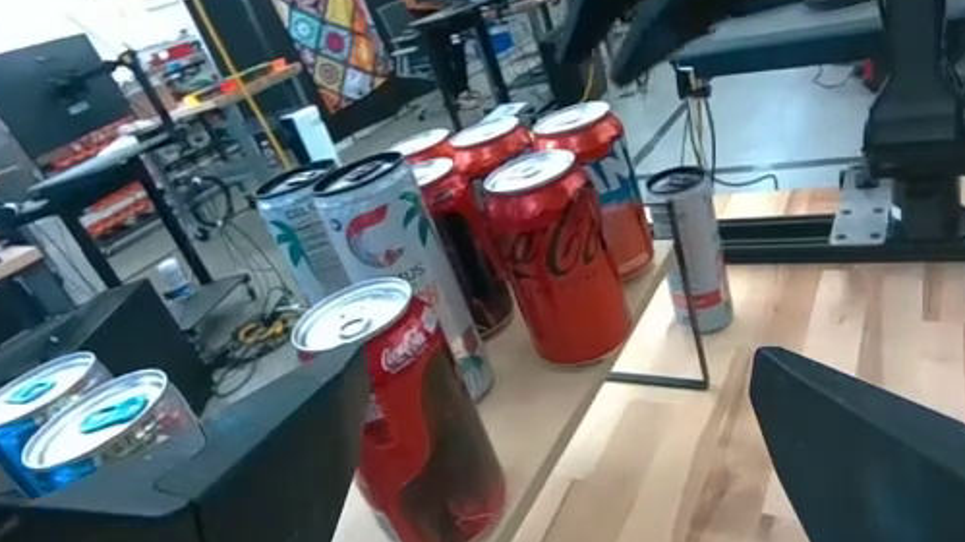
Q1. Find the distance between the blue-and-silver can located at (132, 415) and the camera. Use a full sentence.
A1. From the lens, the blue-and-silver can located at (132, 415) is about 0.226 m away.

Q2. Before I do anything, I need to know how wide the red Coca-Cola can located at (544, 211) is. Use a full sentence.
A2. The red Coca-Cola can located at (544, 211) is approximately 0.060 m in width.

Q3. From where this photo was taken, how far away is the red Coca-Cola can located at (544, 211)? Use a full sentence.
A3. The range from the camera to the red Coca-Cola can located at (544, 211) is 0.349 m.

